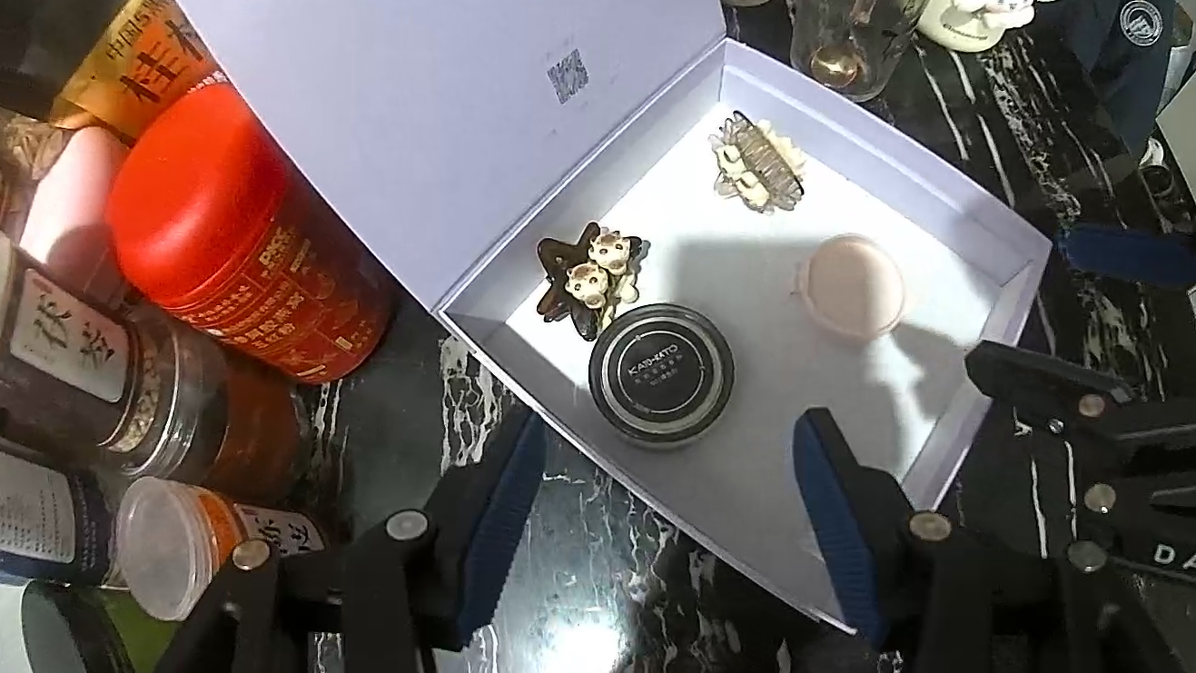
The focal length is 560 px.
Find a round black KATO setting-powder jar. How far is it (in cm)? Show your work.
Pixel: (660, 368)
Endpoints: (612, 423), (712, 323)
Size in the image = √((712 − 612)² + (423 − 323)²) = 141 px
Actual size ≈ 6.5 cm
Depth = focal length × actual size / size in the image = 560 × 6.5 / 141 = 25.8 cm
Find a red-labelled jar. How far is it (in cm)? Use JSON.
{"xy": [222, 232], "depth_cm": 16.0}
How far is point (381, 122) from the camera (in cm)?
17.9
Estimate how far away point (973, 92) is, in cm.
38.0
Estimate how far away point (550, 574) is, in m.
0.238
